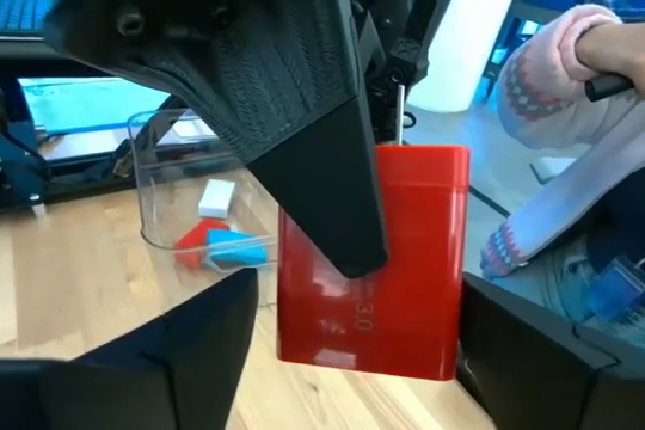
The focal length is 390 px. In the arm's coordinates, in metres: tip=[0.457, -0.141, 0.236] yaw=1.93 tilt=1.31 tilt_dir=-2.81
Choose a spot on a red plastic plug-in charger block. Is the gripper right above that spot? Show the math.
Red plastic plug-in charger block: at (191, 240)
Where the gripper would land: (352, 286)
Offset right in the picture ≈ -0.125 m
Offset up in the picture ≈ 0.256 m
Picture right, in the arm's axes = (cos(yaw), sin(yaw)) = (cos(1.93), sin(1.93)) = (-0.352, 0.936)
Picture up, in the arm's axes = (-sin(yaw), cos(yaw)) = (-0.936, -0.352)
Move = offset right × picture right + offset up × picture up = -0.125 × (-0.352, 0.936) + 0.256 × (-0.936, -0.352) = (-0.196, -0.207) m
Target = tip + move = (0.457, -0.141) + (-0.196, -0.207) = (0.261, -0.348) m
Length of the move = √((-0.196)² + (-0.207)²) = 0.285 m
Lined up (within 0.02 m)? 0.285 ≥ 0.02, so no
